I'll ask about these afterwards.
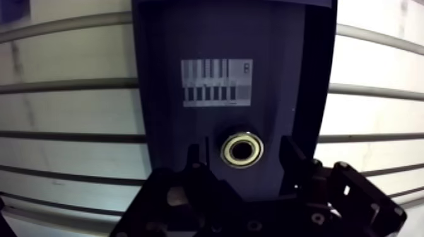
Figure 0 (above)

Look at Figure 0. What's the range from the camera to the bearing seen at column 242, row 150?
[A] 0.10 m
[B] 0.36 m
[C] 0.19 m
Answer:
[C]
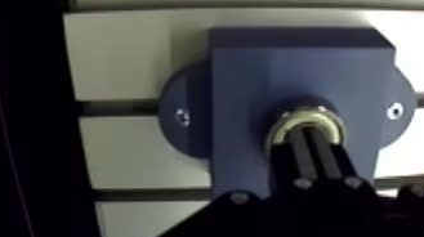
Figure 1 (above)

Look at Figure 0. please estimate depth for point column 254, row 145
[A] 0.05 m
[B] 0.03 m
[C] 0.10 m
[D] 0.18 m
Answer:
[D]
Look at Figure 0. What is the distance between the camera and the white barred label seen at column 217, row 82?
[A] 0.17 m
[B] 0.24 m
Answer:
[A]
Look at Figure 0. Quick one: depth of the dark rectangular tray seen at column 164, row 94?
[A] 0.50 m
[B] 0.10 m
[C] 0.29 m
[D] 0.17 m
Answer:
[D]
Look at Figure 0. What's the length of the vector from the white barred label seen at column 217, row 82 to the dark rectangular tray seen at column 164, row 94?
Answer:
0.04 m
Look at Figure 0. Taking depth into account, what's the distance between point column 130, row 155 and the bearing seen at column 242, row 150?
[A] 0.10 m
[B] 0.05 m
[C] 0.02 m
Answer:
[A]
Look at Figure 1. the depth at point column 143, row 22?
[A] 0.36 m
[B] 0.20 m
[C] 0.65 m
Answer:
[B]
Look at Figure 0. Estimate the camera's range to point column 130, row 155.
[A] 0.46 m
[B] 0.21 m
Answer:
[B]
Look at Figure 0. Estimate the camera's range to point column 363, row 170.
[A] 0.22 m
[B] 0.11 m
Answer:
[A]
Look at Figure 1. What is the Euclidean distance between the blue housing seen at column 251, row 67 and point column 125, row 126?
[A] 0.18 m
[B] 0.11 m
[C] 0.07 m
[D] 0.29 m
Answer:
[C]
